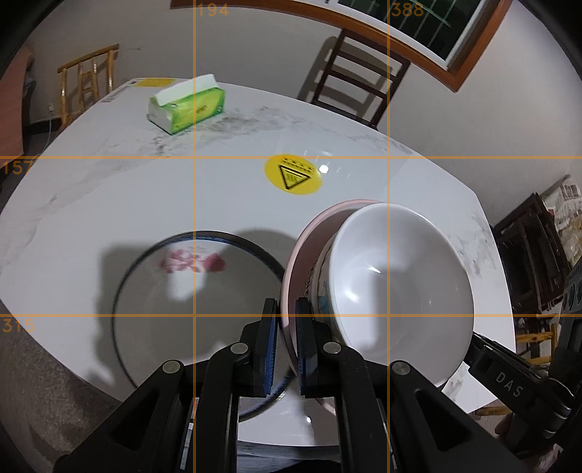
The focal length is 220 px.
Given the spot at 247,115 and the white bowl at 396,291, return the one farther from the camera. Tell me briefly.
The spot at 247,115, I'd say.
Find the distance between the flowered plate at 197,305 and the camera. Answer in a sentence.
Its depth is about 20.9 cm.
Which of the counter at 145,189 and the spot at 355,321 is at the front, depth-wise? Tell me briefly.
The spot at 355,321, I think.
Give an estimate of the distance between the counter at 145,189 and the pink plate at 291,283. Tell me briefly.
27.4 cm
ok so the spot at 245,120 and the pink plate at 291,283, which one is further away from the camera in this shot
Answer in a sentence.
That would be the spot at 245,120.
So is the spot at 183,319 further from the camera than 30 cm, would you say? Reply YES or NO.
NO
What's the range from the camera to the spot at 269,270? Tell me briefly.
Estimated at 21.9 cm.
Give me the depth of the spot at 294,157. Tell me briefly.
Estimated at 38.1 cm.
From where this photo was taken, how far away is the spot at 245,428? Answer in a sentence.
That's 17.0 cm.
